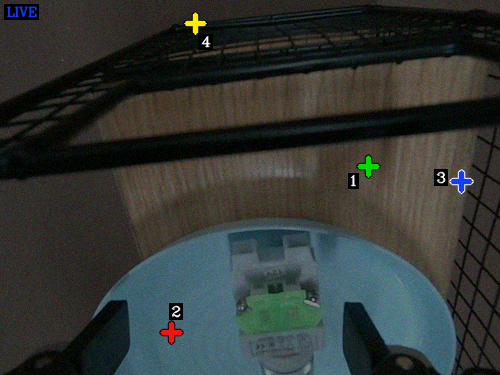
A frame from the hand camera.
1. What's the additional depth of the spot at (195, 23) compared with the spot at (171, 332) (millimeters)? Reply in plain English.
Close to 75 millimeters.
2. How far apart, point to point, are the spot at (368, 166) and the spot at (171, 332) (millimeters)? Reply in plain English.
Estimated: 135 millimeters.
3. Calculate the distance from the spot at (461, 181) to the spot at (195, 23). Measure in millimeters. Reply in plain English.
214 millimeters or so.
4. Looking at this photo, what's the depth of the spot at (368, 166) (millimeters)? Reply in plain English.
It's roughly 153 millimeters from the lens.
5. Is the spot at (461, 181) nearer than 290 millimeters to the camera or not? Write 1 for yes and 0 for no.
1
